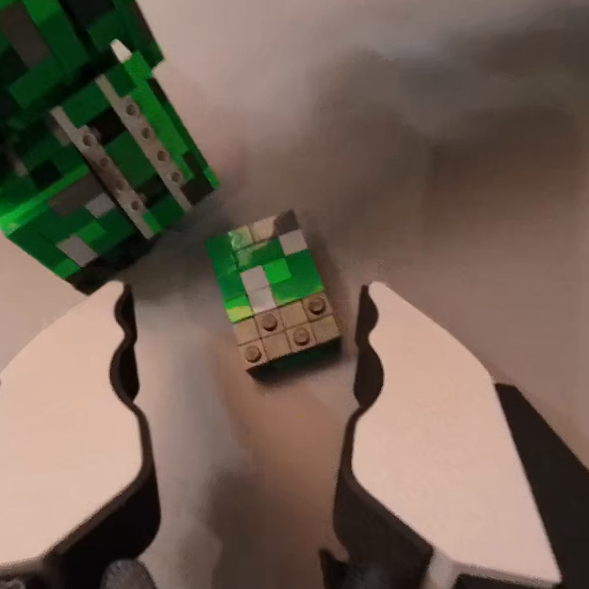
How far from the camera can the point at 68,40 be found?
0.124 metres

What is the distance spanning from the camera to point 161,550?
142 millimetres

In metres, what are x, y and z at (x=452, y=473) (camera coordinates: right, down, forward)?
(0.024, 0.028, 0.075)

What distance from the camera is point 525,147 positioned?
0.184 metres

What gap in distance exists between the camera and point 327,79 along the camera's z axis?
204mm

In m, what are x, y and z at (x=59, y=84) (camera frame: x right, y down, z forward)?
(-0.072, -0.063, 0.139)

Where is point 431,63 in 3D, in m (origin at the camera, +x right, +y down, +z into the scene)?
(0.053, -0.092, 0.202)

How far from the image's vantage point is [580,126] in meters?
0.185

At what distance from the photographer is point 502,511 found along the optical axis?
0.070 metres

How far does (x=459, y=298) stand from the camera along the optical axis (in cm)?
16.6

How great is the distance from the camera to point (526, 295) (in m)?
0.164

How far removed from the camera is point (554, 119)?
0.187 m
